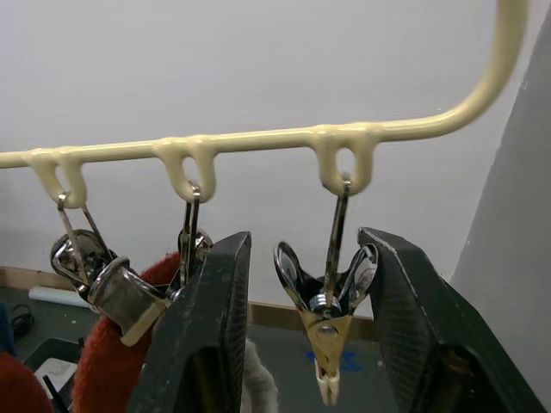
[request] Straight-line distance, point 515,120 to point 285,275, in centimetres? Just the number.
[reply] 77
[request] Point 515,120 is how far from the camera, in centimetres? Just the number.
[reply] 67
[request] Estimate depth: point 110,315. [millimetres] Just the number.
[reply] 123
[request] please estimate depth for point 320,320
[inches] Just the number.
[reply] 4
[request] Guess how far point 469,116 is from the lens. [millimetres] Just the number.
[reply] 82
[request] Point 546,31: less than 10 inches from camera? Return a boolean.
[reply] false
